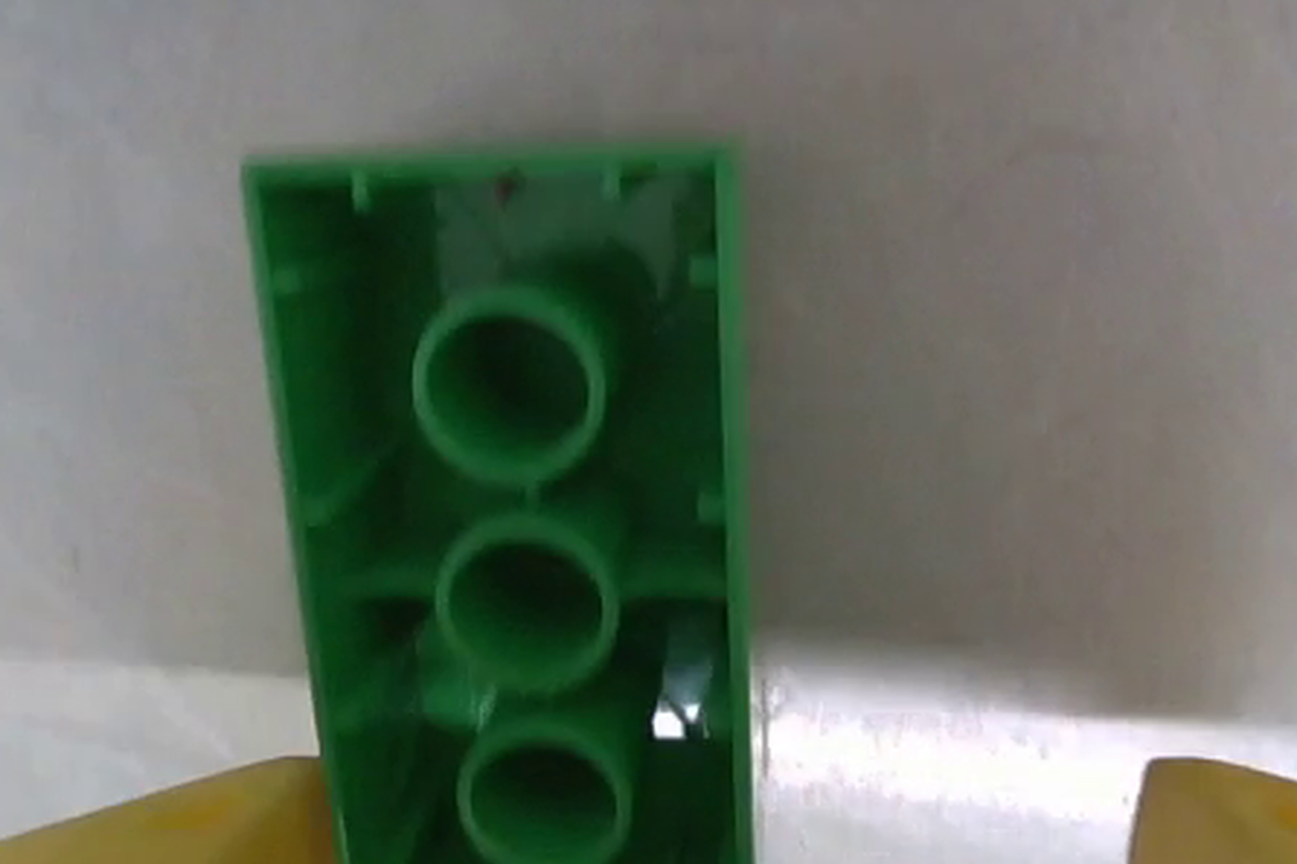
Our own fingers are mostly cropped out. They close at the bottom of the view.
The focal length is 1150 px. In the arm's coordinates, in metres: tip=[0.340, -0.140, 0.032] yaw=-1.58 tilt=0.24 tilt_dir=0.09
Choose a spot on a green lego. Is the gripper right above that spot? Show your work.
Green lego: at (507, 359)
Going straight down, the gripper lands at: (743, 822)
Gap right in the picture ≈ -0.018 m
Gap up in the picture ≈ 0.038 m
Picture right, in the arm's axes = (cos(yaw), sin(yaw)) = (cos(-1.58), sin(-1.58)) = (-0.009, -1.000)
Picture up, in the arm's axes = (-sin(yaw), cos(yaw)) = (1.000, -0.009)
Move = gap right × picture right + gap up × picture up = -0.018 × (-0.009, -1.000) + 0.038 × (1.000, -0.009) = (0.038, 0.018) m
New position = tip + move = (0.340, -0.140) + (0.038, 0.018) = (0.378, -0.122) m
Length of the move = √(0.038² + 0.018²) = 0.042 m
Lined up (within 0.02 m)? 0.042 ≥ 0.02, so no
